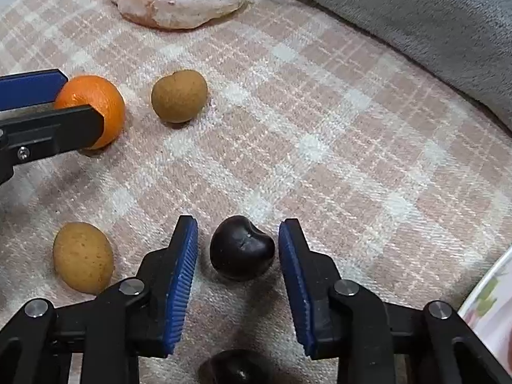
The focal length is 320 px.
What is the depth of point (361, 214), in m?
0.130
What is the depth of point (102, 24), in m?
0.199
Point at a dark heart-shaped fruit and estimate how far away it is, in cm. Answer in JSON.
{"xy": [241, 252], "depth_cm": 11.0}
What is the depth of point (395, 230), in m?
0.125
